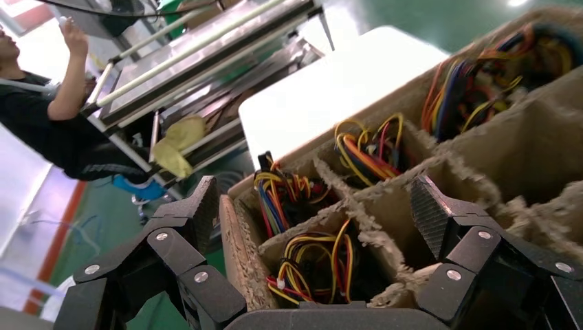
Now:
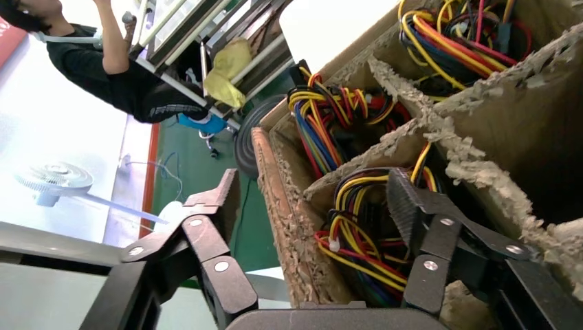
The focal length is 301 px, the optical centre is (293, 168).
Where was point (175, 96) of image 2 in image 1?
[118, 157]
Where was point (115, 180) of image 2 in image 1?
[12, 238]
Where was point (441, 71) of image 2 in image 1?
[358, 173]
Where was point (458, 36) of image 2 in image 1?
[370, 153]
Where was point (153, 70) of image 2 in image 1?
[103, 129]
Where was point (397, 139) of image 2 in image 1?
[329, 213]
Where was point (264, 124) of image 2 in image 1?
[231, 193]
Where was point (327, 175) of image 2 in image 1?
[278, 235]
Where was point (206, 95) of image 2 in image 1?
[152, 161]
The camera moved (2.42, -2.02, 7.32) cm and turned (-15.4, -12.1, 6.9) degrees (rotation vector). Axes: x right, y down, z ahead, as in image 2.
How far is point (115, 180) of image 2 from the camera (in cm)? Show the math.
Same point in image 1: (12, 238)
Lens distortion: small
Corrected for the turn = (12, 238) rotated by (15.4, 12.1, -6.9) degrees = (123, 176)
Parallax in x = 123 − 115 = 8 px, too small to triangulate
Depth ≈ 266.8 cm
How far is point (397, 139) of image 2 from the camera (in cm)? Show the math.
Same point in image 1: (329, 213)
Lens distortion: small
Corrected for the turn = (329, 213) rotated by (15.4, 12.1, -6.9) degrees = (397, 123)
Parallax in y = 123 − 139 = -16 px
Pixels from centre = 123 − 168 = -45 px
Depth = (focal length × move down − pixels from centre × move ahead) / parallax = (301 × (-2.02) − (-45) × 7.32) / (-16) = (-608.02 − (-329.4)) / (-16) = -278.62 / (-16) = 17.4 cm
